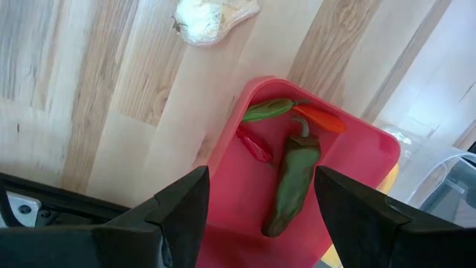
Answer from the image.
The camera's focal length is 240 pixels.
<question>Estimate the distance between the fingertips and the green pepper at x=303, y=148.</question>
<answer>The green pepper at x=303, y=148 is 10.9 cm away.</answer>
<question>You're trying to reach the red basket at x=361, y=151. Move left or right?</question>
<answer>Should be right.</answer>
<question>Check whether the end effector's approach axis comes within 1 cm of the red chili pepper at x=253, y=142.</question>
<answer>No.</answer>
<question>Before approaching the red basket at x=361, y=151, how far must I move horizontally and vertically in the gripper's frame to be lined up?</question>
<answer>Go 9.7 cm to the right and 3.0 cm down.</answer>
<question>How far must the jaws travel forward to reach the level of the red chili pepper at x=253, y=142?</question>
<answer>It's 11.5 cm.</answer>
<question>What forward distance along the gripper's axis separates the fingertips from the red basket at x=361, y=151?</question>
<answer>Looks like 10.1 cm.</answer>
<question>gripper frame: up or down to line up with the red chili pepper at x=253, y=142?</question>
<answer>Move the gripper down.</answer>
